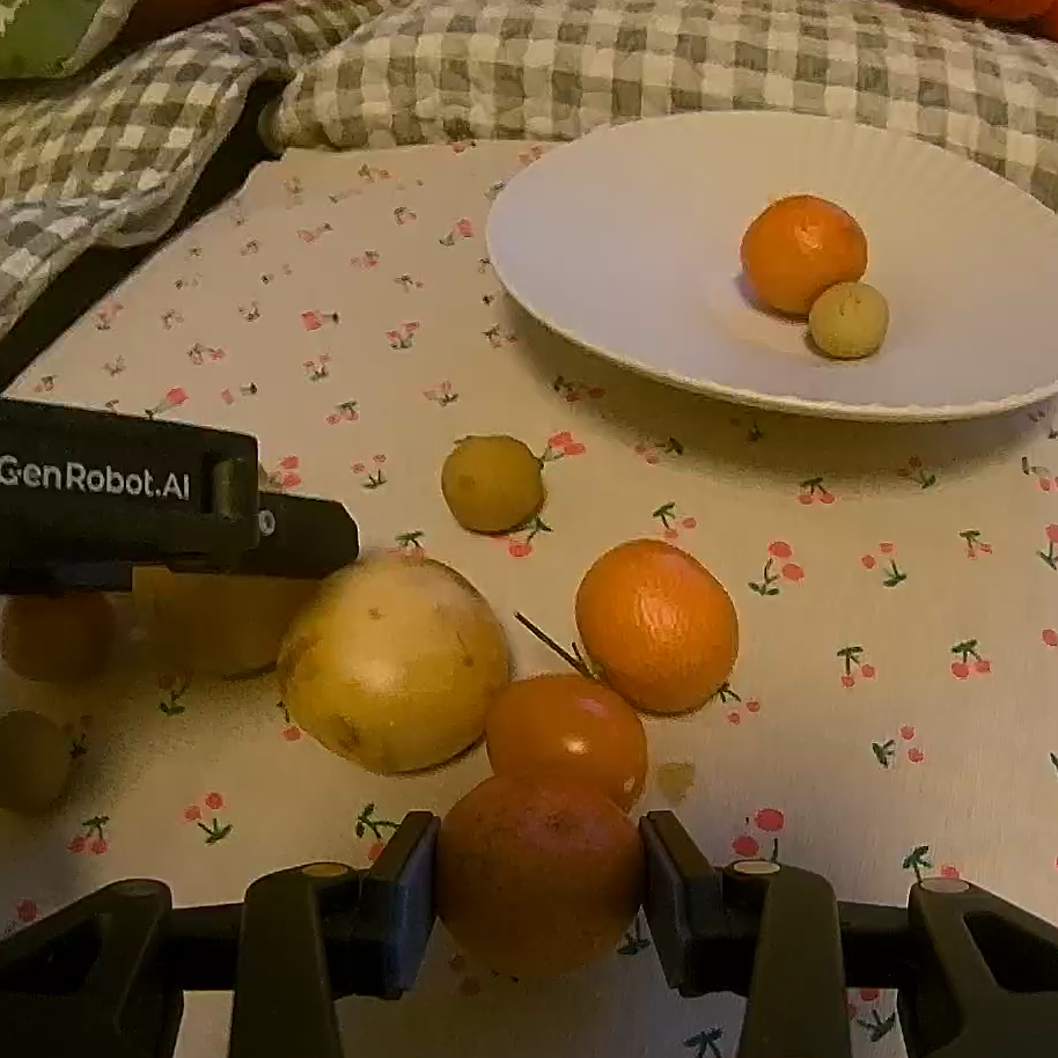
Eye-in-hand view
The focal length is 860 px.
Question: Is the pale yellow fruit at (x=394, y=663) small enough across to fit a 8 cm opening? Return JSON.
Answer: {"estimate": true}

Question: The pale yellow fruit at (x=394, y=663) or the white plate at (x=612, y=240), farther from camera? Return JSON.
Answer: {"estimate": "white plate"}

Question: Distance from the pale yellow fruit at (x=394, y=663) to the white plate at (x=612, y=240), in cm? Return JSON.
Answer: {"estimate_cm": 19.3}

